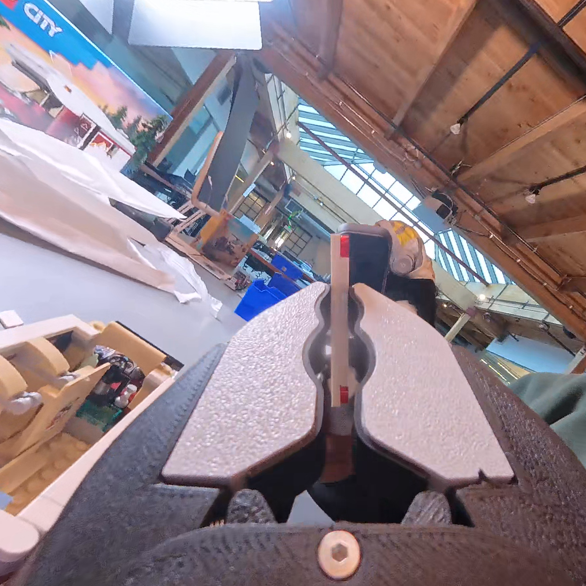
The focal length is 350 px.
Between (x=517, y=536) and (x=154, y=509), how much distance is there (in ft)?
0.192

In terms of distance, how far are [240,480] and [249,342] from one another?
4.0 centimetres

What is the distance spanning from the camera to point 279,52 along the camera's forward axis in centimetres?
524.4

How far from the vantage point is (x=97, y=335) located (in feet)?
0.628

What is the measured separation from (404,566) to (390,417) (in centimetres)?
2.9

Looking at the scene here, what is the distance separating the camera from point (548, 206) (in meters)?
4.172

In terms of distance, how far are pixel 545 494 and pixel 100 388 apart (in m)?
0.197

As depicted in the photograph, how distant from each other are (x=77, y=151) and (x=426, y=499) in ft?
1.663

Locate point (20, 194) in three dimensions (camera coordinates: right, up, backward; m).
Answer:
(-0.299, 0.108, -0.461)

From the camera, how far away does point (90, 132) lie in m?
0.611

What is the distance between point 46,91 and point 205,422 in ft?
2.096

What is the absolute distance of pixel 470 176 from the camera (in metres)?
4.517

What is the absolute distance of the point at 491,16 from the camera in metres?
2.806

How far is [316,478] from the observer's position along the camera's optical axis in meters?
0.075

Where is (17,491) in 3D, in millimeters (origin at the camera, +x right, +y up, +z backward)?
(-104, -78, -151)

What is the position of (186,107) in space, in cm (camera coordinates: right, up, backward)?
(-136.7, 253.1, -534.3)

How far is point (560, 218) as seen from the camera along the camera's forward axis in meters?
4.215

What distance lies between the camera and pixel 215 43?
0.631 metres
